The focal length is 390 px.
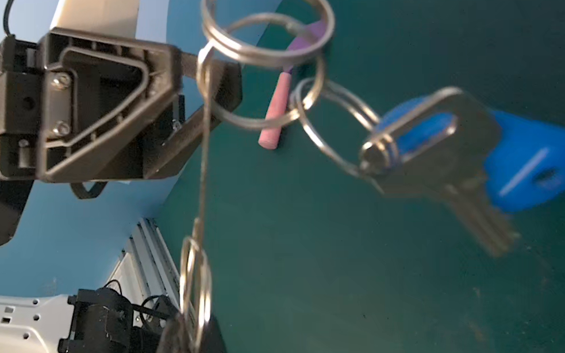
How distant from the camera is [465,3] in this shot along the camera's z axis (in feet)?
1.37

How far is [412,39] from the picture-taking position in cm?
44.7

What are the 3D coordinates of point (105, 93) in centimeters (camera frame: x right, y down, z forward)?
(-7.8, -3.4, 15.7)

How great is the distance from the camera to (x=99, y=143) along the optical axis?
0.478 feet

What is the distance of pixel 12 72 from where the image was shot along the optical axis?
0.470 ft

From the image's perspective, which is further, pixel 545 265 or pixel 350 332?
pixel 350 332

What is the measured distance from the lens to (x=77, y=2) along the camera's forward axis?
165 mm

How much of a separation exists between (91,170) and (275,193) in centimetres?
35.4

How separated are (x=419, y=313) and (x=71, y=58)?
0.983 feet

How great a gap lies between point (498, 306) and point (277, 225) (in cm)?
22.2

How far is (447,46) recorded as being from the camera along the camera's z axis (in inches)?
16.27

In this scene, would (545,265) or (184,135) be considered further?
(545,265)

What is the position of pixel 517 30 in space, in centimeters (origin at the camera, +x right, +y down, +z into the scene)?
(19.2, -12.0, 37.3)

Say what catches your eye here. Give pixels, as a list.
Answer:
- blue tag (532, 167)
- silvery key (431, 150)

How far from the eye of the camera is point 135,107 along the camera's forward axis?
141 millimetres

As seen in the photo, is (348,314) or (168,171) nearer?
(168,171)

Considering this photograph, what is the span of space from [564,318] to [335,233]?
17.3 cm

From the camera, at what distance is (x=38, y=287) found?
0.69 m
